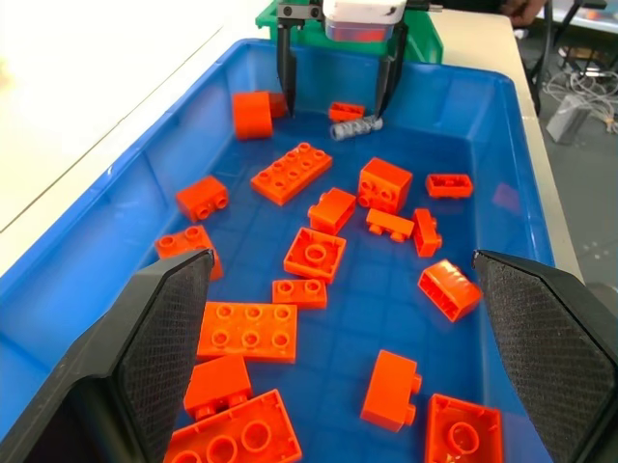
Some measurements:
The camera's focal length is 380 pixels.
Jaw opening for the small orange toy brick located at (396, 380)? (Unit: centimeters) around 2cm
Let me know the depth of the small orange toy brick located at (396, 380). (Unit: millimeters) around 175mm
